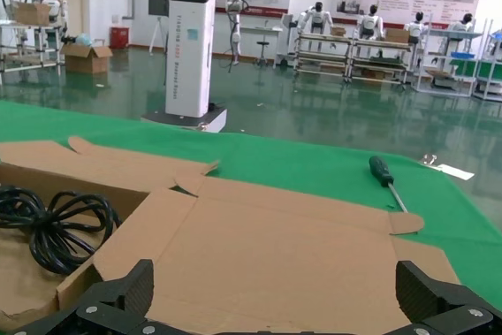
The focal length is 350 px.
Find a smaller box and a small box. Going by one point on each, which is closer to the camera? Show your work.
Smaller box: at (90, 60), depth ≈ 508.5 cm
Small box: at (394, 34), depth ≈ 591.2 cm
Depths: 508.5 < 591.2
Closer to the camera: smaller box
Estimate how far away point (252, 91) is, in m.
4.843
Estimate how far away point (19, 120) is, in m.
0.786
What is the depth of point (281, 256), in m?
0.336
